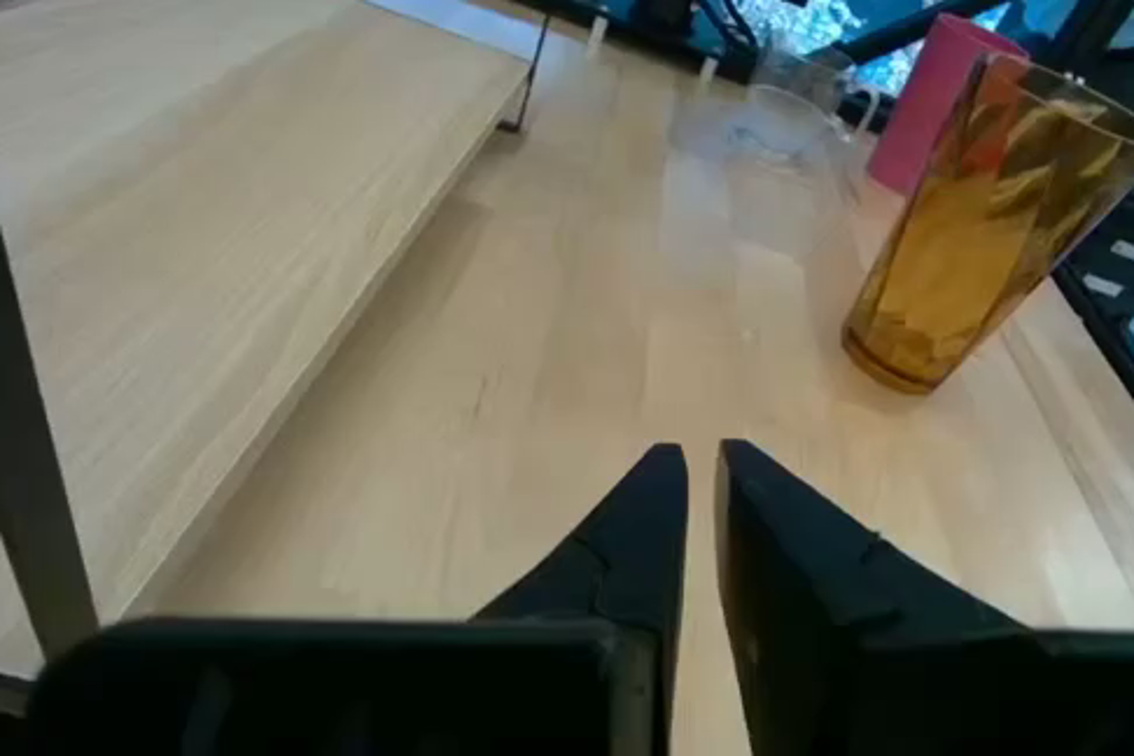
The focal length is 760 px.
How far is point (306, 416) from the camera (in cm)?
26.9
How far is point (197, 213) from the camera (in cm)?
26.0
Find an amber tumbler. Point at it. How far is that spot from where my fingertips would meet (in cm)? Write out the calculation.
Where the fingertips would meet: pixel (702, 475), depth ≈ 11.0 cm
Amber tumbler: pixel (1041, 152), depth ≈ 31.9 cm
Ahead = object depth - fingertip depth = 31.9 - 11.0 = 20.9 cm
Right of the fingertips ≈ 16.4 cm
Down from the fingertips ≈ -10.0 cm
Distance = √(ahead² + right² + down²) = √(20.9² + 16.4² + (-10.0)²) = 28.4 cm
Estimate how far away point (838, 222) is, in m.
0.556
